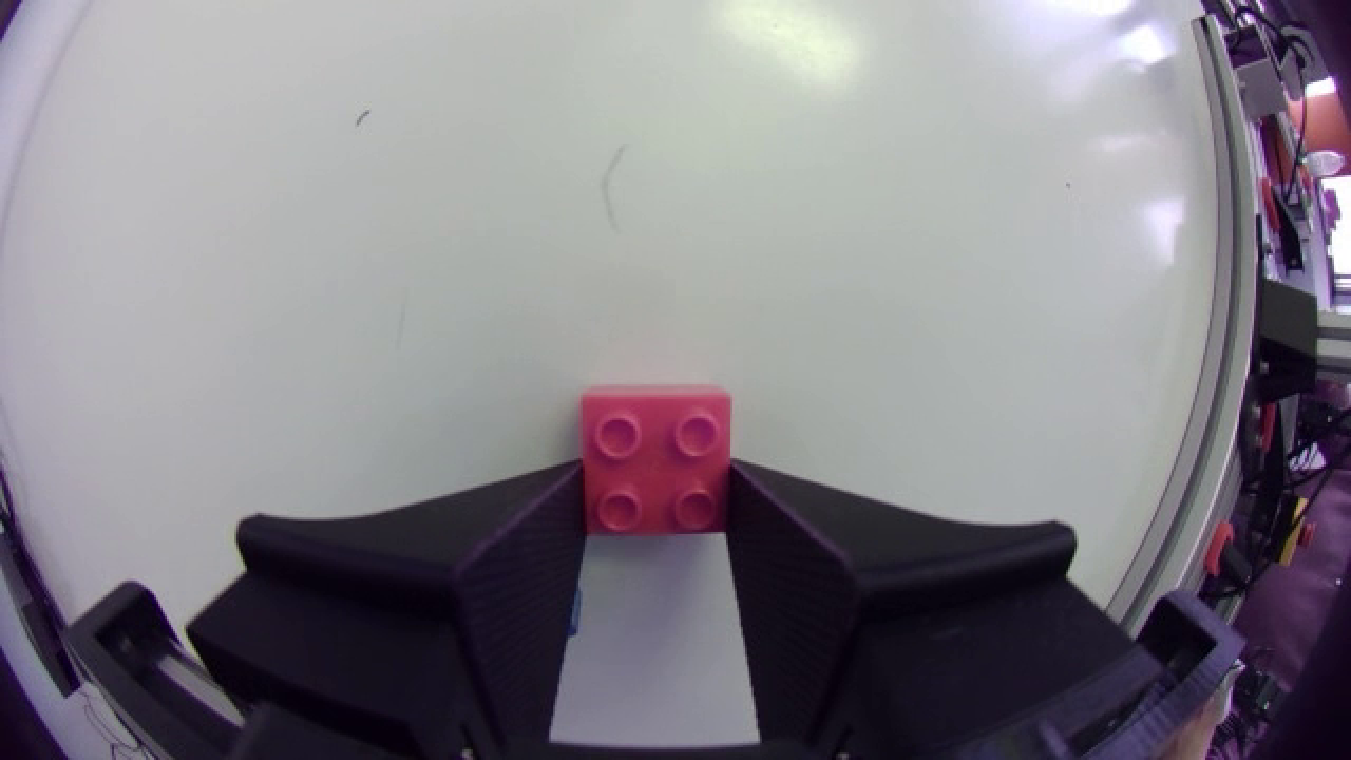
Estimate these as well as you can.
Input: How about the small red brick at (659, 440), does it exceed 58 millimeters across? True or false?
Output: false
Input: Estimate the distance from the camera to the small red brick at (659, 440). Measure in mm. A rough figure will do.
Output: about 98 millimeters
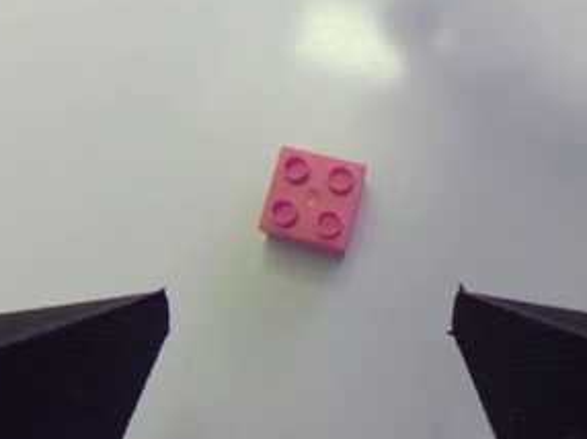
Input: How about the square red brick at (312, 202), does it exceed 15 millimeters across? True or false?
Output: true
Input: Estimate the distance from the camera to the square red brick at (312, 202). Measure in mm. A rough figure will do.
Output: about 160 millimeters
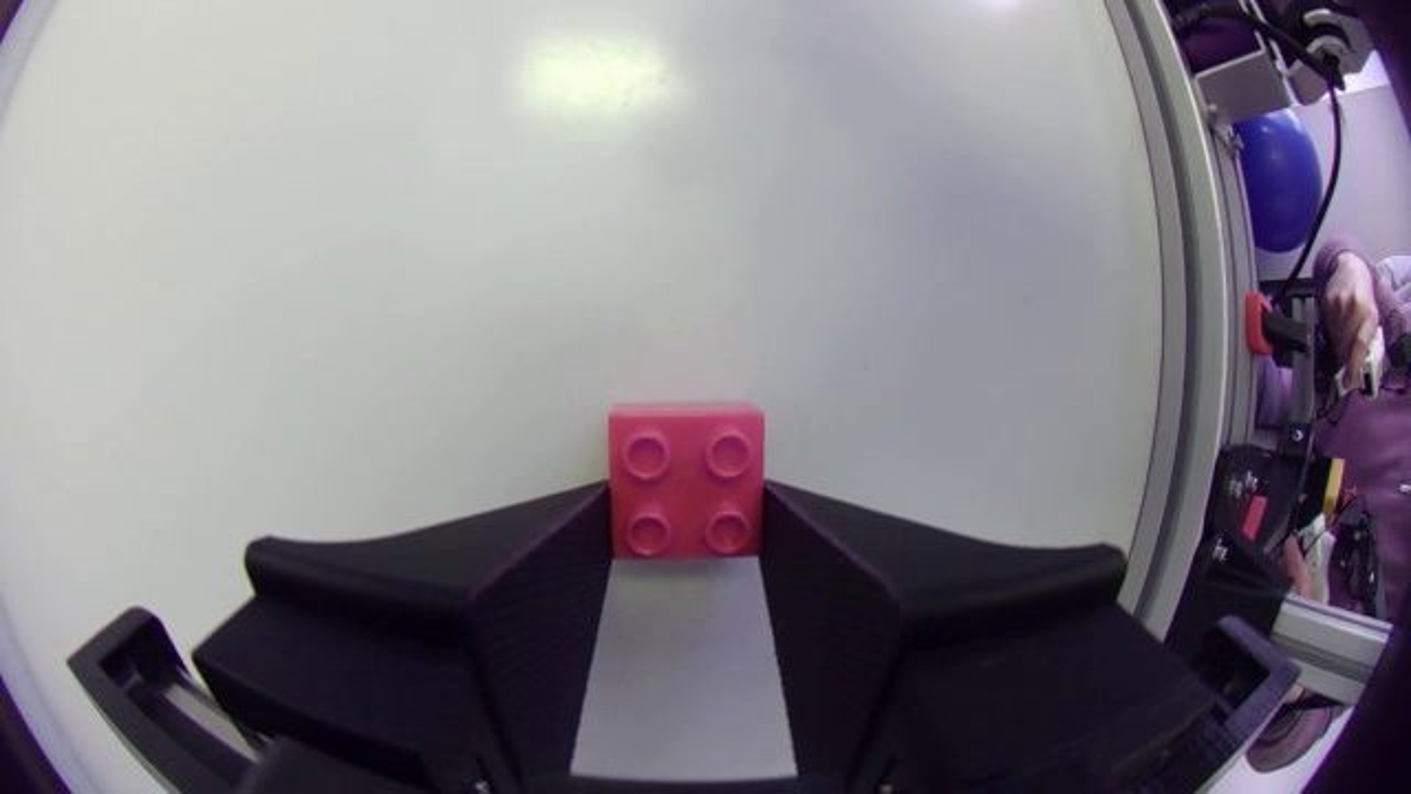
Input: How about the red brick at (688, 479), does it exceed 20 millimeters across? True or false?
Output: true
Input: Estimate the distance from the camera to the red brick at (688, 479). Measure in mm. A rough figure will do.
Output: about 98 millimeters
